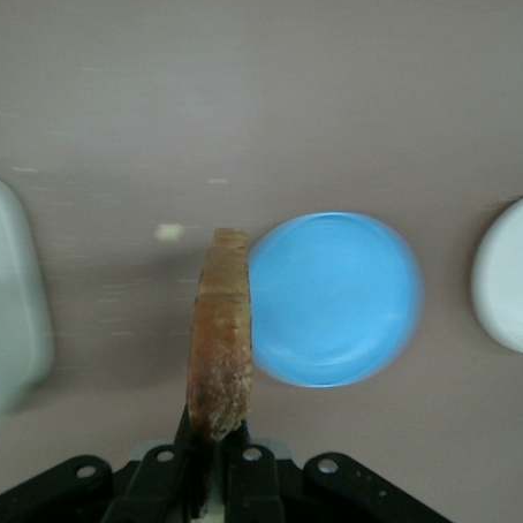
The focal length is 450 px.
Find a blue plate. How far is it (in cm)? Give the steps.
Position in the image: (336, 298)
Edges: (332, 212), (340, 385)
Apparent span = √((340 − 332)² + (385 − 212)²) = 173 px
True span ≈ 19.9 cm
Distance = focal length × true span / apparent span = 450 × 19.9 / 173 = 51.8 cm
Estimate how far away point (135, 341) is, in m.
0.495
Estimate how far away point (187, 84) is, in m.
0.453
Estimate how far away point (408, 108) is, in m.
0.482
